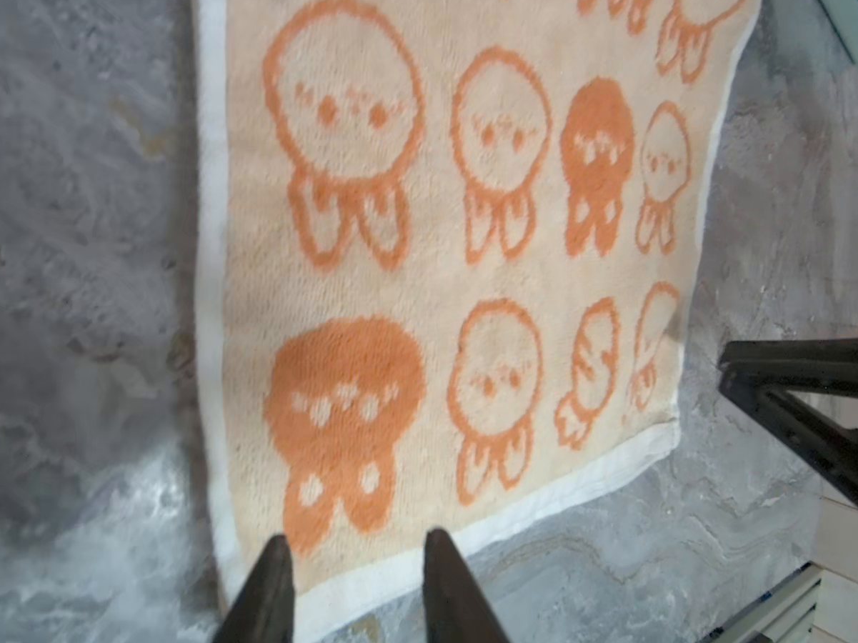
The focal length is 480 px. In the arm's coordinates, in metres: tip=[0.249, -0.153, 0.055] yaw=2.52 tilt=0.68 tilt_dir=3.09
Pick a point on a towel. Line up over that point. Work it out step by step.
Towel: pixel (474, 19)
Going straight down, the gripper lands at: (265, 472)
Error right in the image ≈ 0.072 m
Error up in the image ≈ 0.121 m
Image right, in the arm's axes = (cos(yaw), sin(yaw)) = (cos(2.52), sin(2.52)) = (-0.813, 0.582)
Image up, in the arm's axes = (-sin(yaw), cos(yaw)) = (-0.582, -0.813)
Move = error right × image right + error up × image up = 0.072 × (-0.813, 0.582) + 0.121 × (-0.582, -0.813) = (-0.129, -0.056) m
New position = tip + move = (0.249, -0.153) + (-0.129, -0.056) = (0.120, -0.209) m
Length of the move = √((-0.129)² + (-0.056)²) = 0.141 m
Lined up before moving (within 0.02 m)? 0.141 ≥ 0.02, so no
